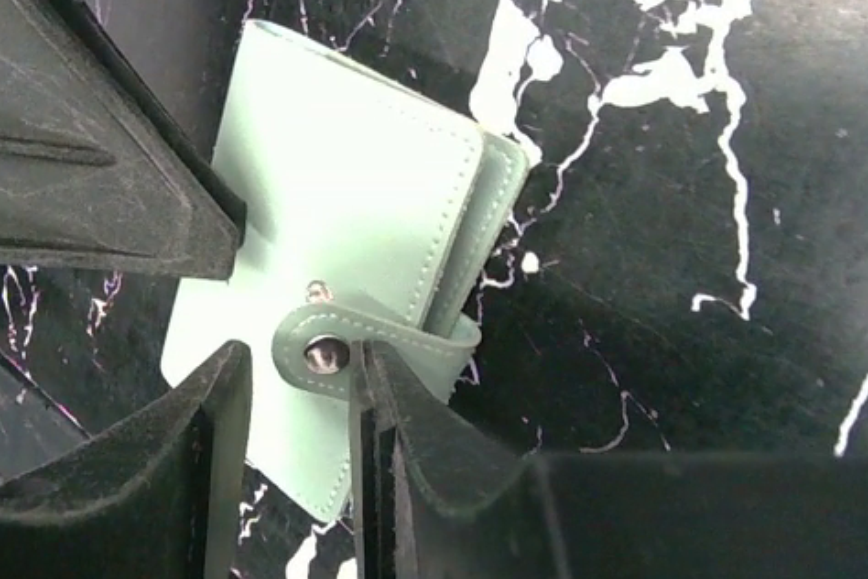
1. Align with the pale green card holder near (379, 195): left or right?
I'd say right.
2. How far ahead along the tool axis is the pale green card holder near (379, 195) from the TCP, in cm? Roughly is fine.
The pale green card holder near (379, 195): 3 centimeters.
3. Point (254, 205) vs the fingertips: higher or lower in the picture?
Point (254, 205) is higher in the picture.
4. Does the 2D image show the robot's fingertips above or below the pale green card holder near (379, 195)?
In the 2D image, the robot's fingertips are below the pale green card holder near (379, 195).
